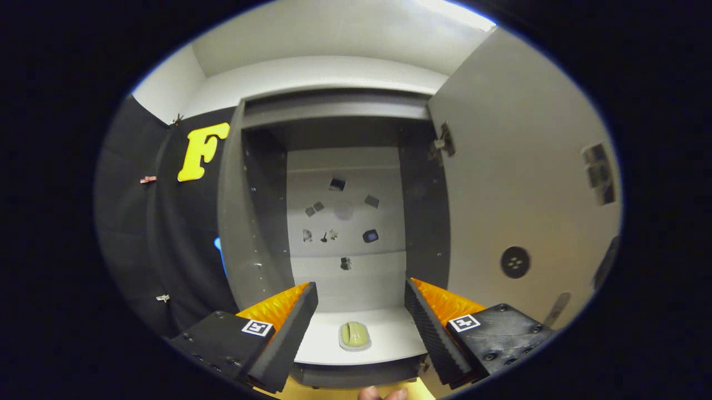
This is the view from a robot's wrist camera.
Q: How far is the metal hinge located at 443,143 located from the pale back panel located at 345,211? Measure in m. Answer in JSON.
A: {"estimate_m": 0.335}
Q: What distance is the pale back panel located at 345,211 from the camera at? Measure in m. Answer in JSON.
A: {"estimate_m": 0.516}
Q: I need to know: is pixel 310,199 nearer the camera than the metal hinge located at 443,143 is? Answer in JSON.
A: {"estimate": false}
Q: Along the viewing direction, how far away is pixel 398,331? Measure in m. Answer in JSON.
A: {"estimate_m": 0.373}
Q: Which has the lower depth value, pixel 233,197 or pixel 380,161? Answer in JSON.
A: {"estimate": "pixel 233,197"}
